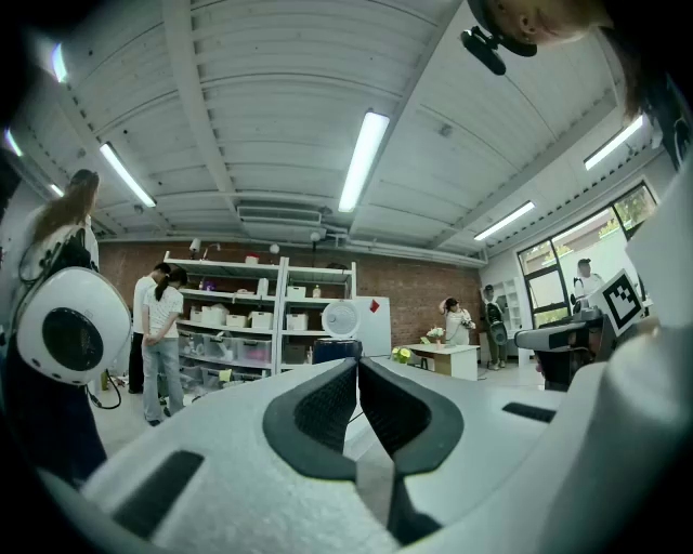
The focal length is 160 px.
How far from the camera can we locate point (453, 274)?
351.2 centimetres

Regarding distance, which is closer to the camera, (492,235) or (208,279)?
(208,279)

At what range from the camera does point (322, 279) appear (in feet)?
8.31

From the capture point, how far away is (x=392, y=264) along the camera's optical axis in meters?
3.17

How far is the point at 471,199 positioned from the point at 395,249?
1.49 meters

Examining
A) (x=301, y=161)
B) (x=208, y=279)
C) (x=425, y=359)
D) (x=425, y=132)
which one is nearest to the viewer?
(x=425, y=132)

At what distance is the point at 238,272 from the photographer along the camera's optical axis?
2119 mm

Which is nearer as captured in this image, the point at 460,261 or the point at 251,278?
the point at 251,278

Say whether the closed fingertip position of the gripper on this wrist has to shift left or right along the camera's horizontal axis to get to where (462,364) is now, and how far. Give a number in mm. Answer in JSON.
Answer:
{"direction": "right", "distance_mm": 1281}

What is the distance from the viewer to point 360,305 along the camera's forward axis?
2.18 meters

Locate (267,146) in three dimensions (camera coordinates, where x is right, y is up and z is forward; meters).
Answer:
(-0.872, 1.388, 1.344)

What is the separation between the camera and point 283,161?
1.56 m

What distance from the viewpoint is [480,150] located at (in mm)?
1263

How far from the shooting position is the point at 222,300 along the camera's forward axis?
212.3 centimetres

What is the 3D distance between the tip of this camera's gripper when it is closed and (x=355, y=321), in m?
0.97

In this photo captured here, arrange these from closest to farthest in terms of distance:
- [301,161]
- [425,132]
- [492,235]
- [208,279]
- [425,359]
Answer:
[425,132], [301,161], [425,359], [208,279], [492,235]

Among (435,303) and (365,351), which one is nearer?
(365,351)

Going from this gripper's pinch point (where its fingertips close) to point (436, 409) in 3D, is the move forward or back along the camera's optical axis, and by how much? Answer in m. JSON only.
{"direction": "back", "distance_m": 0.052}

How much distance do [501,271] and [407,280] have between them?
2.54 meters

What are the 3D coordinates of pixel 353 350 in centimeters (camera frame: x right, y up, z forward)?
(1.4, -35.9, 77.3)

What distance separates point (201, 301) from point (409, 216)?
12.044 feet

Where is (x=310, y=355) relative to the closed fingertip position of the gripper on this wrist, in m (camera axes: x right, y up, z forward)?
(-0.504, -0.902, 1.759)

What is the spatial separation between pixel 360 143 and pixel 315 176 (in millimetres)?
861

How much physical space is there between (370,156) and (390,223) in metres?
1.64

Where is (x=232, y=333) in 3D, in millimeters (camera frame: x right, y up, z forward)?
(-1554, -737, 1815)

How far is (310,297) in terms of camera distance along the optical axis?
2.61 meters

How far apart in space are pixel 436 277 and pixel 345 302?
9.731 feet
